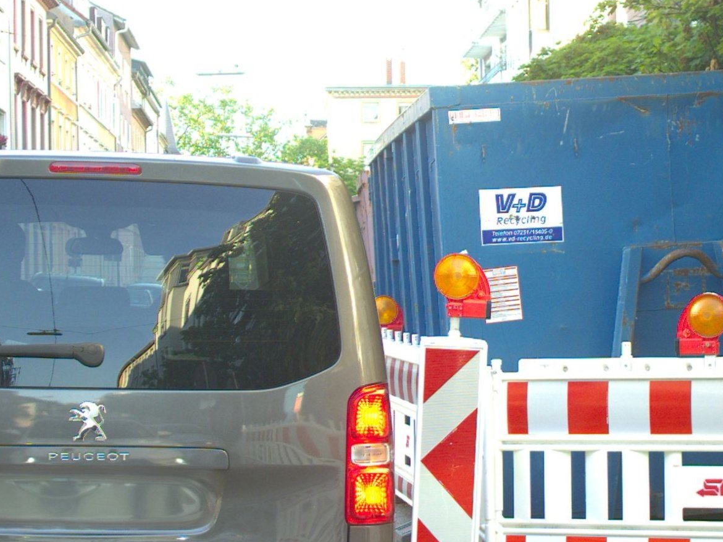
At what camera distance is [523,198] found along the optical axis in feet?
37.2

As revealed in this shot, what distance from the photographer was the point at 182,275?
589 cm

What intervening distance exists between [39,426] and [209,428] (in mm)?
465

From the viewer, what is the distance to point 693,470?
11518mm

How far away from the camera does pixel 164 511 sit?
231 inches

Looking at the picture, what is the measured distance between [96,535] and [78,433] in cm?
32

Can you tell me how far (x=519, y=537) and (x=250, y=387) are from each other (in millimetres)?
4316

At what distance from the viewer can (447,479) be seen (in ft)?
30.7

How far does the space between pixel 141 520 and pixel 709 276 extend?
6087 millimetres

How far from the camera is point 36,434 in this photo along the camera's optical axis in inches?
228

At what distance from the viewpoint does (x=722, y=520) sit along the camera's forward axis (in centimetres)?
1148

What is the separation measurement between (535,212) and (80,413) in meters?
5.84

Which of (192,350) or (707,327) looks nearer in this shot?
(192,350)

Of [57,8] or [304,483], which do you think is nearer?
[304,483]

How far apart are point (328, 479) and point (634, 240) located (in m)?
5.66

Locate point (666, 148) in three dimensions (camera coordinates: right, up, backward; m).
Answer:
(1.64, 0.66, -11.38)

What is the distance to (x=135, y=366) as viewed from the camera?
5.90 m

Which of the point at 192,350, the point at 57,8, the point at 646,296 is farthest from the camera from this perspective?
the point at 57,8

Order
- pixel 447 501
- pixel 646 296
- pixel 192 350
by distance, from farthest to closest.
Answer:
pixel 646 296, pixel 447 501, pixel 192 350

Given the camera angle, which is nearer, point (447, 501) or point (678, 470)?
point (447, 501)

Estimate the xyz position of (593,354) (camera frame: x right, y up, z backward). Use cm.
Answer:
(124, -44, -1131)

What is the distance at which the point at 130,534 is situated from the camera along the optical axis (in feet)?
19.2

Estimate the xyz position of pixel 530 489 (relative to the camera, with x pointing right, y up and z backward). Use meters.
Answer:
(0.90, -1.16, -11.27)
